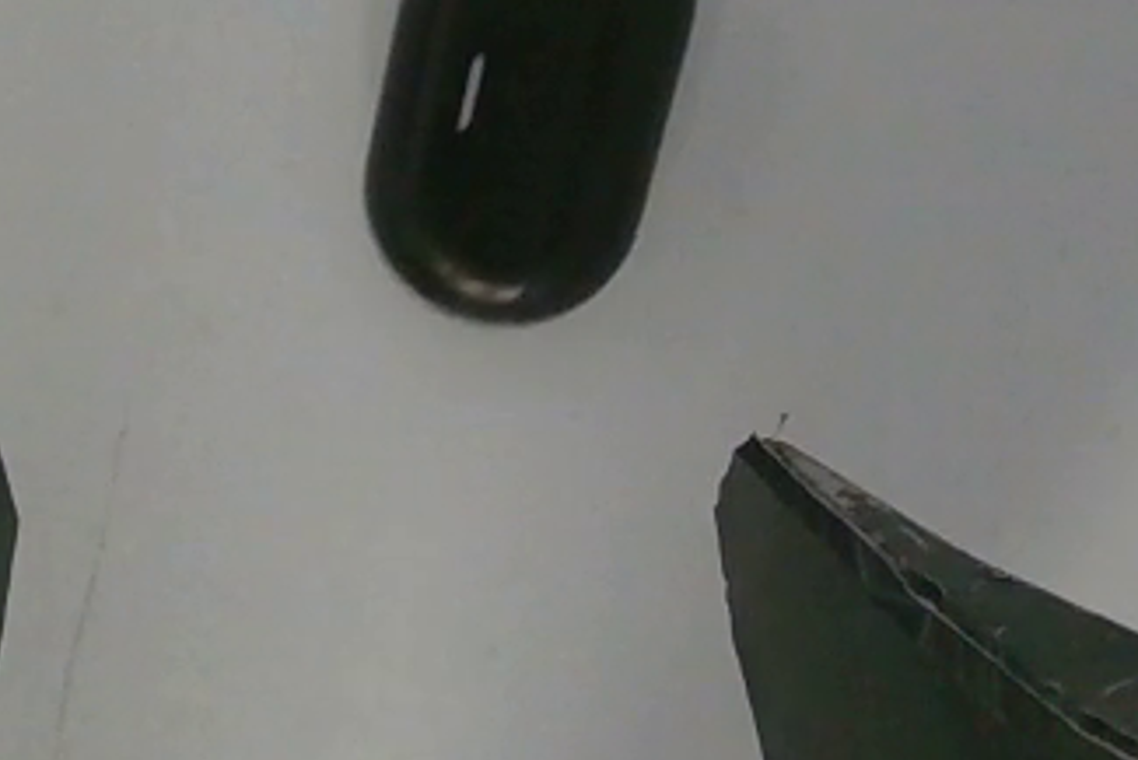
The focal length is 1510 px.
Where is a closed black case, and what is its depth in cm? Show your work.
Location: (530, 82)
Edge pixels: (390, 48), (668, 118)
Apparent size = sqrt((668 - 390)^2 + (118 - 48)^2) = 287 px
True size: about 3.9 cm
Depth = focal length * true size / apparent size = 1510 * 3.9 / 287 = 20.5 cm
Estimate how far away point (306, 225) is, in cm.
23.3
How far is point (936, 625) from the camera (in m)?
0.095
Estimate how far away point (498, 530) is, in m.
0.244
